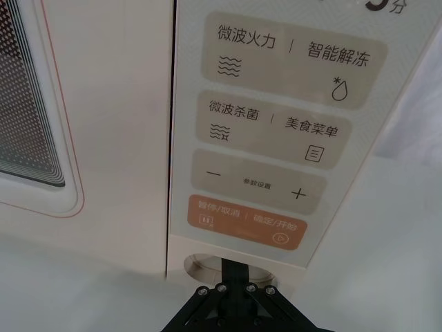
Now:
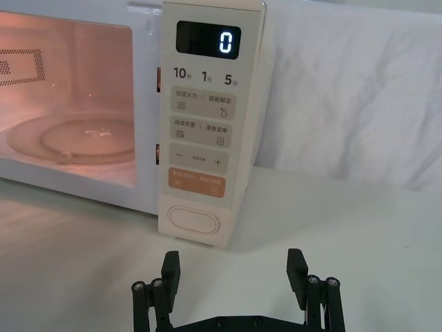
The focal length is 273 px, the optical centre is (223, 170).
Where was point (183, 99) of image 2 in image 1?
[236, 49]
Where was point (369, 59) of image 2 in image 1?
out of view
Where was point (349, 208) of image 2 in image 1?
[424, 209]
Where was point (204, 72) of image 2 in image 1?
out of view
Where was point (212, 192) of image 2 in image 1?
[275, 241]
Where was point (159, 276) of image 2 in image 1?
out of view
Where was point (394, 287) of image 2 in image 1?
out of view
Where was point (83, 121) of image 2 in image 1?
hidden
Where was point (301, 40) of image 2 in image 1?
out of view
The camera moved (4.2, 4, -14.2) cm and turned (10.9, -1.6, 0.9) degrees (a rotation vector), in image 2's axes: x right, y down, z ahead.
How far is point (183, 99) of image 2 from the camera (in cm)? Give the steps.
In image 1: (236, 49)
Lens distortion: small
Corrected for the turn = (236, 49) rotated by (-10.9, 1.6, -0.9) degrees = (241, 107)
Disparity in x = 241 - 183 = 58 px
Pixels from centre = 241 - 223 = 18 px
Depth = (focal length · move right - pixels from centre · move ahead) / disparity = (273 · 4.2 - 18 · (-14.2)) / 58 = (1146.6 - (-255.6)) / 58 = 1402.2 / 58 = 24.2 cm
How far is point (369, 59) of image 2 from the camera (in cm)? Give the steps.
In image 1: out of view, so can't triangulate
Depth ≈ 50.9 cm
